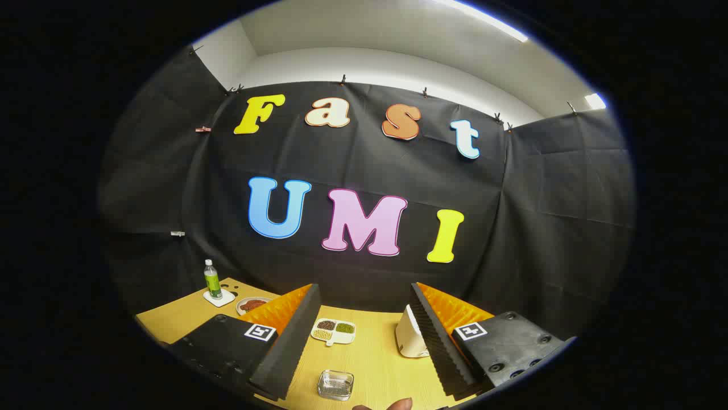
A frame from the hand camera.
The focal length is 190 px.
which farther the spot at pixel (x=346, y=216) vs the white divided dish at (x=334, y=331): The spot at pixel (x=346, y=216).
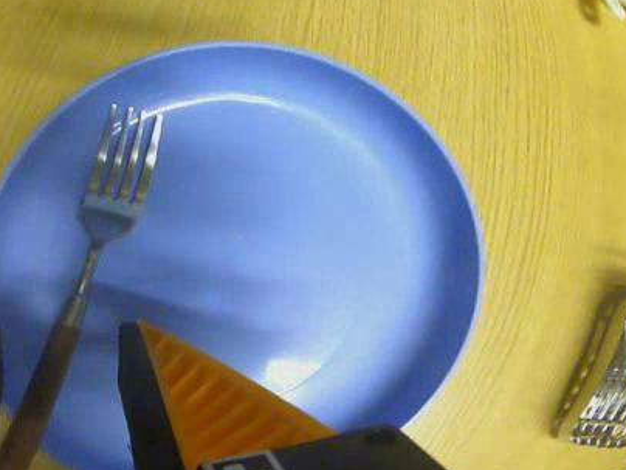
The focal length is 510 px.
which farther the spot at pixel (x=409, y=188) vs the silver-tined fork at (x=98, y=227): The spot at pixel (x=409, y=188).
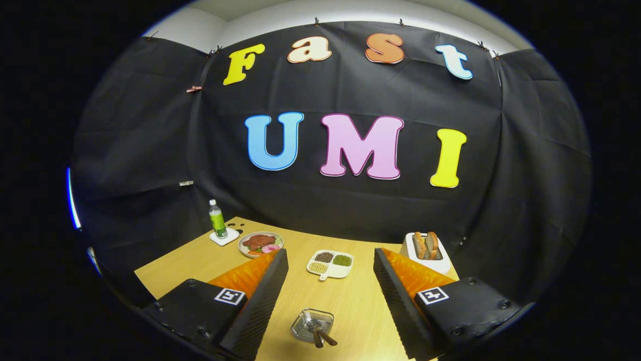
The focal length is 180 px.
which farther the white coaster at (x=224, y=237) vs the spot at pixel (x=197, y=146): The spot at pixel (x=197, y=146).
